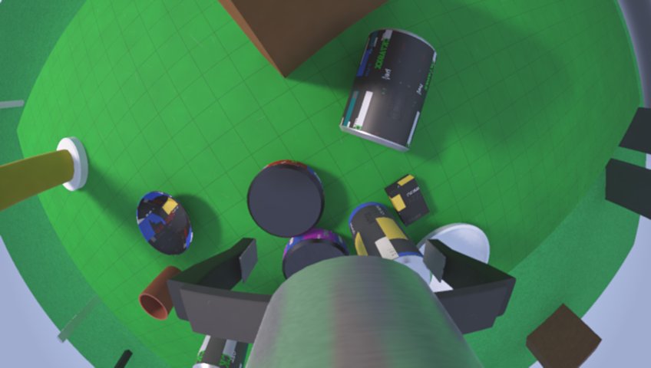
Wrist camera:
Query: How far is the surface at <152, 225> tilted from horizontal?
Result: Around 50 deg
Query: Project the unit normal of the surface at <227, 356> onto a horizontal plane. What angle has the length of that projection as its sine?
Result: Around 90 deg
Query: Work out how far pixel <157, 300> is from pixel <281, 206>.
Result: Around 21 centimeters
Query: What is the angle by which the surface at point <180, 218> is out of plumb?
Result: Around 90 deg
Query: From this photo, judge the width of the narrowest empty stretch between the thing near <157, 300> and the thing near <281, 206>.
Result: Around 17 centimeters
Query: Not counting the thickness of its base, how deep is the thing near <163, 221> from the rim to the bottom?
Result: Around 3 centimeters
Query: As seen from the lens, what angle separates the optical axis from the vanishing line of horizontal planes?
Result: Around 75 deg
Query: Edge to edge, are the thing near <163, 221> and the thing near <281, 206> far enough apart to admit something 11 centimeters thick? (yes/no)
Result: No
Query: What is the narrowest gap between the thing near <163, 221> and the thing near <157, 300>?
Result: Around 4 centimeters
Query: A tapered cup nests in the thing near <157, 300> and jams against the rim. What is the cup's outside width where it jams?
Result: Around 4 centimeters
